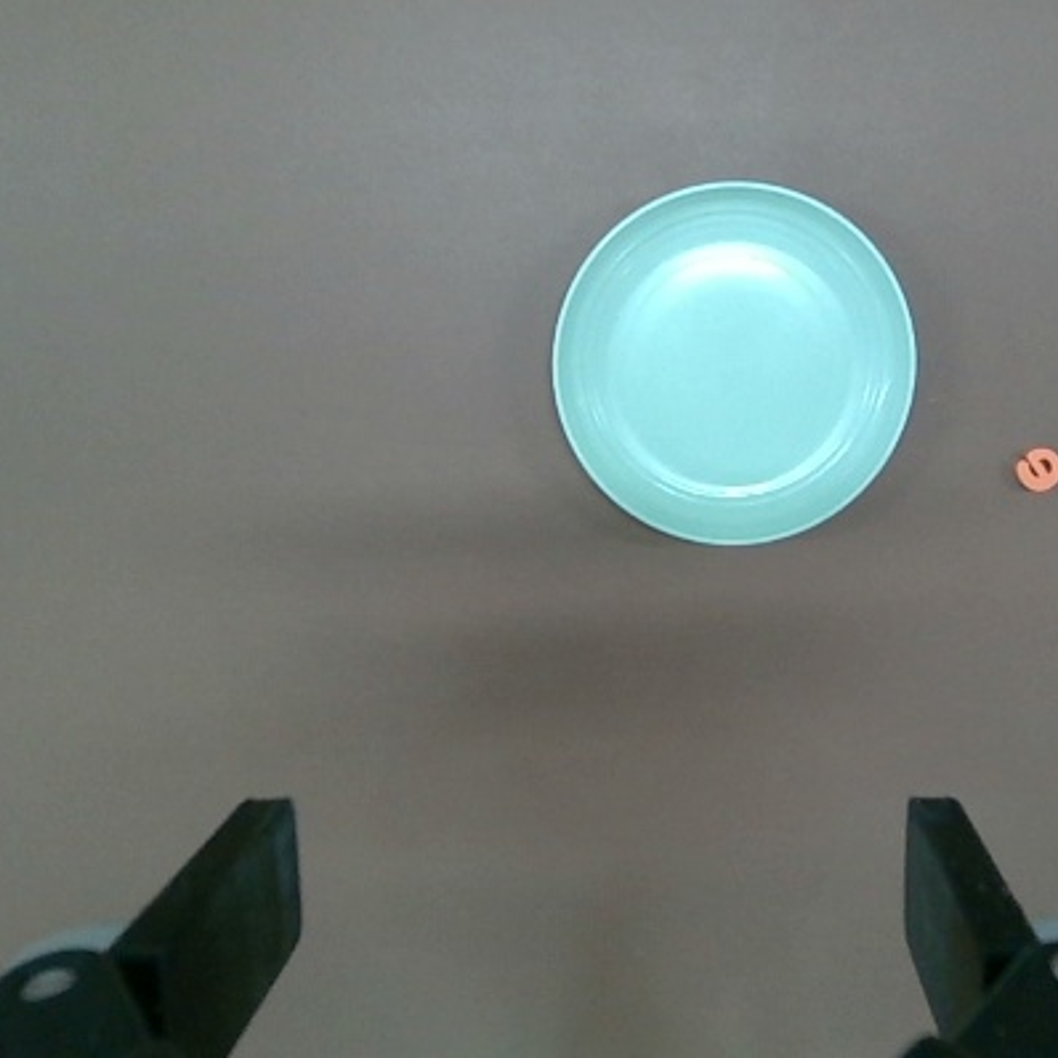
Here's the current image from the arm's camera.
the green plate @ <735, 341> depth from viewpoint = 575 mm.
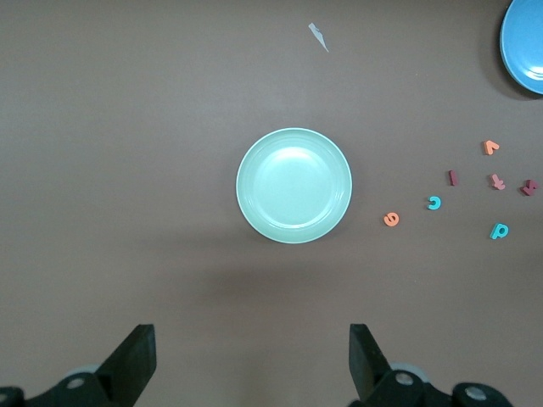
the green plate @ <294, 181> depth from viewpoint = 576 mm.
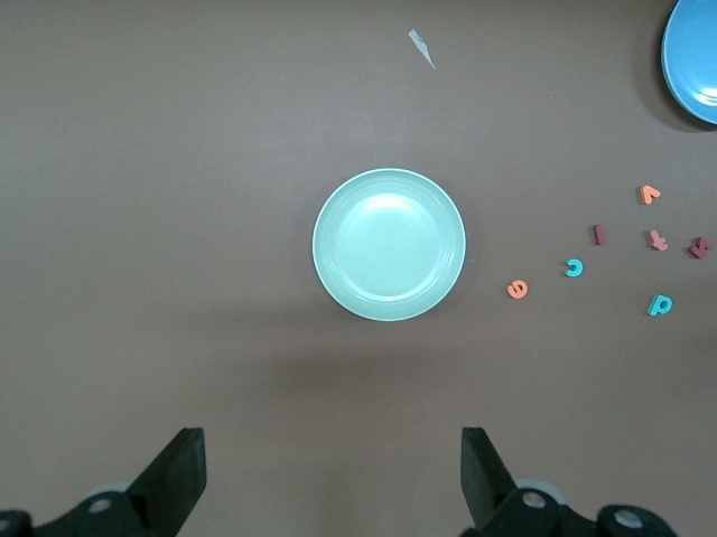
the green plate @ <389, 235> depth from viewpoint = 575 mm.
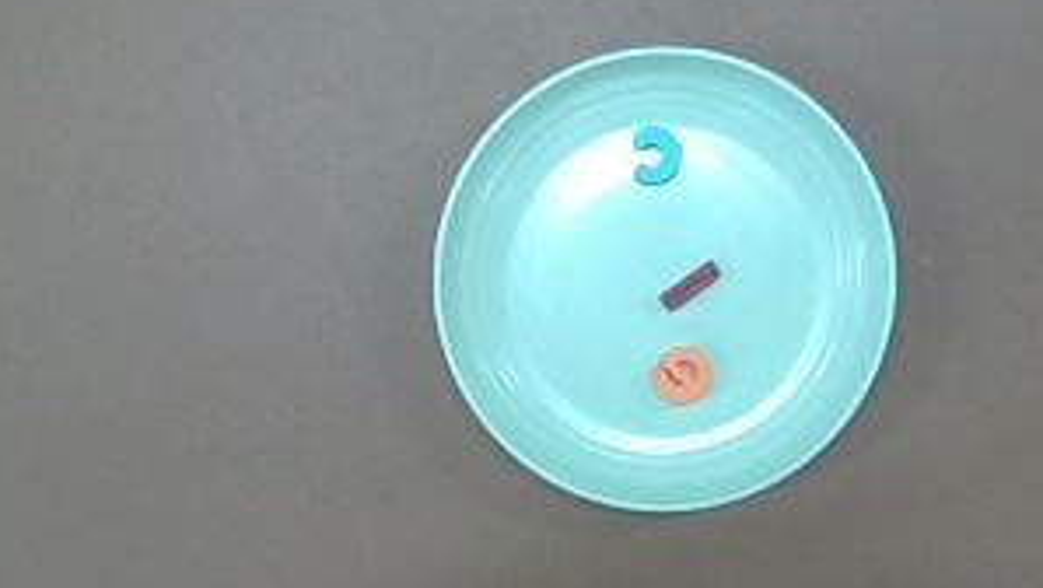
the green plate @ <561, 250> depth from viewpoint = 595 mm.
